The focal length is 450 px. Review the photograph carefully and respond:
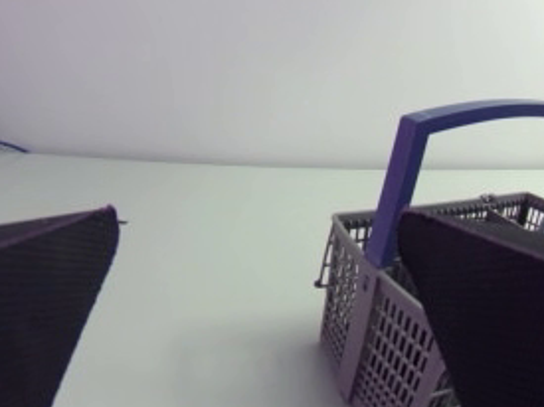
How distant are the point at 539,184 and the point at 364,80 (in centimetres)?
41.5

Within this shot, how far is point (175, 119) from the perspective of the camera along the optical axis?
773mm

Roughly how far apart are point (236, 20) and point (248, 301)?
1.637 feet

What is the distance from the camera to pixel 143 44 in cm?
71.3

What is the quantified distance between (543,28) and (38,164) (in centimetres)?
103.1

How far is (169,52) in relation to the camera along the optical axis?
2.375ft

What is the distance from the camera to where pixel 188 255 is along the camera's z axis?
19.39 inches

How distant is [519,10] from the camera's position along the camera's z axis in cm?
75.7

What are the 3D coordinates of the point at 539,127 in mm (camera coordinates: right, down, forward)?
(599, -142, 868)

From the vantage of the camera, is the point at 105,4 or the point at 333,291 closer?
the point at 333,291

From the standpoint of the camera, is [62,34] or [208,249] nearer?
[208,249]

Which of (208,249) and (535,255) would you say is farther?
(208,249)

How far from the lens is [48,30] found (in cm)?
68.2

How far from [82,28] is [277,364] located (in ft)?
2.114

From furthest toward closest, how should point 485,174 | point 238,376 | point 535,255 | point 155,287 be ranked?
1. point 485,174
2. point 155,287
3. point 238,376
4. point 535,255

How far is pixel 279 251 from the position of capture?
20.45 inches

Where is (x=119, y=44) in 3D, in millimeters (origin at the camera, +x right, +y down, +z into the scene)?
(-266, -269, 709)

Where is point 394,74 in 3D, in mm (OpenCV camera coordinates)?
(229, -233, 783)

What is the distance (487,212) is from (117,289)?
0.354 m

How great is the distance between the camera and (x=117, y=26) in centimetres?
69.5

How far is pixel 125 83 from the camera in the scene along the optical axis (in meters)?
0.738

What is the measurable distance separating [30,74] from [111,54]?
6.50 inches

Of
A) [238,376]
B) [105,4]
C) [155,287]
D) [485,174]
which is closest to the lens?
[238,376]
